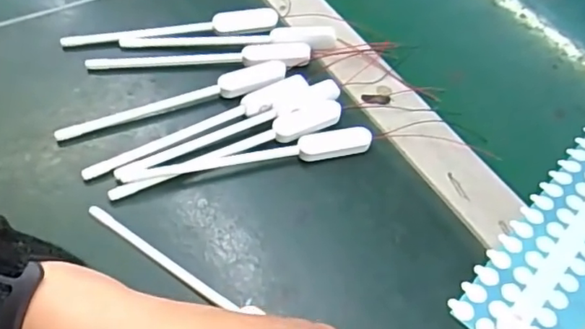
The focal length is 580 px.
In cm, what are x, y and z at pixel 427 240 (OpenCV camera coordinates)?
(7.4, 4.2, 31.5)

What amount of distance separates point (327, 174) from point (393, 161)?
0.137 feet

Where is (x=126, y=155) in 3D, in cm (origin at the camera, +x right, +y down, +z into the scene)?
(-9.5, -0.5, 33.0)

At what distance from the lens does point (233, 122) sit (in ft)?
1.143

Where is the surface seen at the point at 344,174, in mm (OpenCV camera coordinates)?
(31, 6, 338)

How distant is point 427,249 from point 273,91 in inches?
5.24

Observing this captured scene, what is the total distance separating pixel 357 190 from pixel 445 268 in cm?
6.5

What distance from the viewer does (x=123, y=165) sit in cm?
32.6

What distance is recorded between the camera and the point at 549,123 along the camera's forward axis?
381mm

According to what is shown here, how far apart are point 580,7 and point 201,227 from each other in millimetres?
371

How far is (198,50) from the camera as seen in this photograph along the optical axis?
1.268 feet

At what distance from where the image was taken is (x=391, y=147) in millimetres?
353

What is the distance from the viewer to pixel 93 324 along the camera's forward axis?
7.55 inches

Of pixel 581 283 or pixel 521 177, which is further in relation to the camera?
pixel 521 177

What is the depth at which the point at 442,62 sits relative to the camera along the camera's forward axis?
400 millimetres

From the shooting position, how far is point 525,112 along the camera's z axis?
0.385 m

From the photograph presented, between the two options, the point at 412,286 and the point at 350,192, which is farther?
the point at 350,192

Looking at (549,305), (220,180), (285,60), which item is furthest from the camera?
(285,60)

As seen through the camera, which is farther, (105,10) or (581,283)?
(105,10)

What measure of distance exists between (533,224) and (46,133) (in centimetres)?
28.5

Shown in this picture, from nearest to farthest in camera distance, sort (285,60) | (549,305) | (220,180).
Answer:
(549,305) < (220,180) < (285,60)

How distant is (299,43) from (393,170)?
0.363ft

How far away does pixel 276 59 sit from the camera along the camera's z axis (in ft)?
1.240
